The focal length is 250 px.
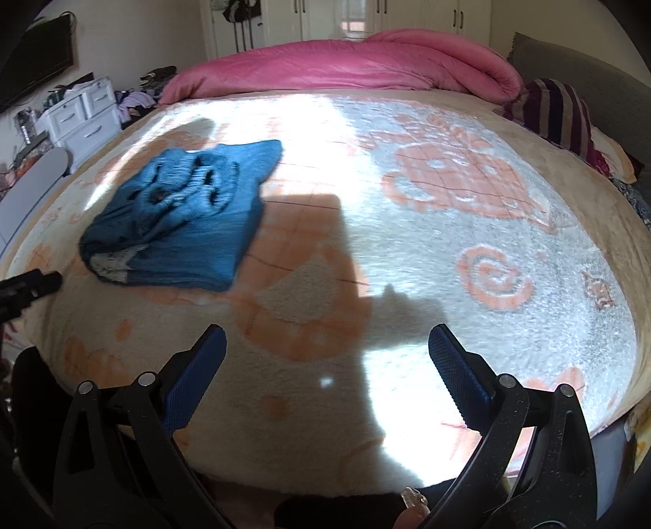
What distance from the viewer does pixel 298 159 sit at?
0.311 m

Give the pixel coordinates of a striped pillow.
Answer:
[558, 114]

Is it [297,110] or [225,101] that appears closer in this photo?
[297,110]

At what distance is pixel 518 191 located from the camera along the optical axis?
26.3 cm

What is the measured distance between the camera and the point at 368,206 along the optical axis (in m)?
0.237

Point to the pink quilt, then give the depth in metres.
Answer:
[325,65], 0.643 metres

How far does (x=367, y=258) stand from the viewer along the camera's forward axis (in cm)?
19.1

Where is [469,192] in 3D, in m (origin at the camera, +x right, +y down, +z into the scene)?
(0.170, -0.078, 0.252)

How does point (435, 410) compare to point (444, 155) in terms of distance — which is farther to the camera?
point (444, 155)

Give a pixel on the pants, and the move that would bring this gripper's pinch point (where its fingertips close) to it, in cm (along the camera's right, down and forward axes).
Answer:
(183,215), offset (-13.4, -7.7, 7.4)

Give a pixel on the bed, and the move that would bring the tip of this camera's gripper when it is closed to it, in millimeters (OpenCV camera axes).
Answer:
(508, 285), offset (147, -15, 34)

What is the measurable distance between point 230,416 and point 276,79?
2.924ft

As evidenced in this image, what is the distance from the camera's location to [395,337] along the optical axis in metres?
0.147

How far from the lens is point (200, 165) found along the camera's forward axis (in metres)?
0.230

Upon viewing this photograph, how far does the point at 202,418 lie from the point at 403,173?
0.313 meters

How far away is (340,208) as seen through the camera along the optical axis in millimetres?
235

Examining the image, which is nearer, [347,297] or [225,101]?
[347,297]

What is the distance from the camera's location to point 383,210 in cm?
23.1

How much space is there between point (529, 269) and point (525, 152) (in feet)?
1.372

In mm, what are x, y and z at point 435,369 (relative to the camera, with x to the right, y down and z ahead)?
(66, 67, 130)

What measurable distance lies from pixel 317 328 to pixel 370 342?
34mm
